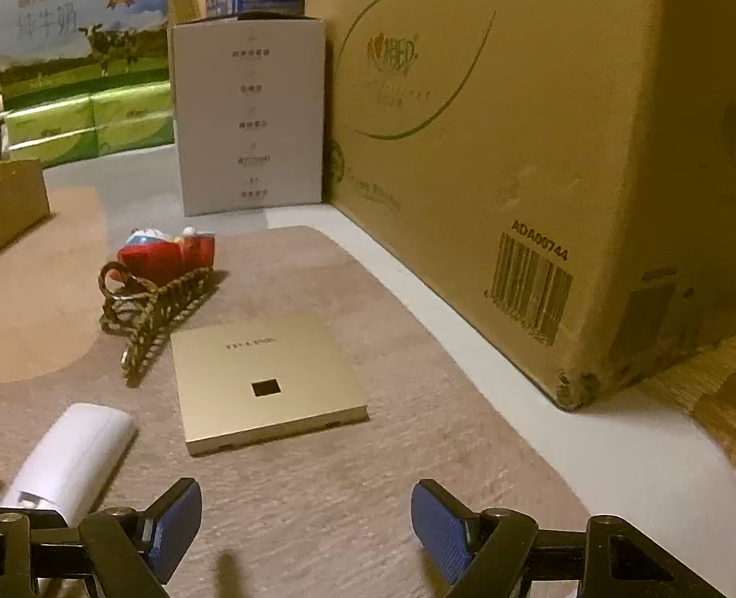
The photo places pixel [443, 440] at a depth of 226 mm.
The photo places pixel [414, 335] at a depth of 300 mm.
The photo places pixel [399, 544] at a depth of 175 mm.
